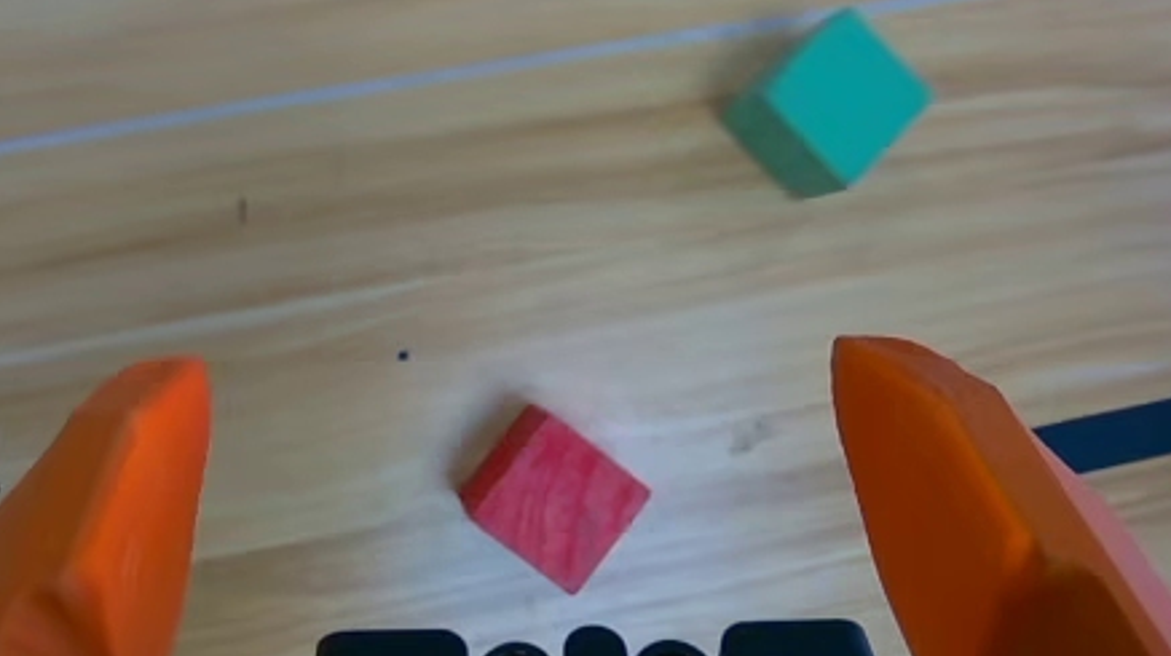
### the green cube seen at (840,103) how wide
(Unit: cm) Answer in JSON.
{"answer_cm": 5.3}

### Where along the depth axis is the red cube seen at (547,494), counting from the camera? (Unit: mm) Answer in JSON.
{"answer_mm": 313}

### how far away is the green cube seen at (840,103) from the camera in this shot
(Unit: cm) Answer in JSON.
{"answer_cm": 32.0}

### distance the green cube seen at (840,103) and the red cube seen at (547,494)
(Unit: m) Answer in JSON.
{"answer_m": 0.148}

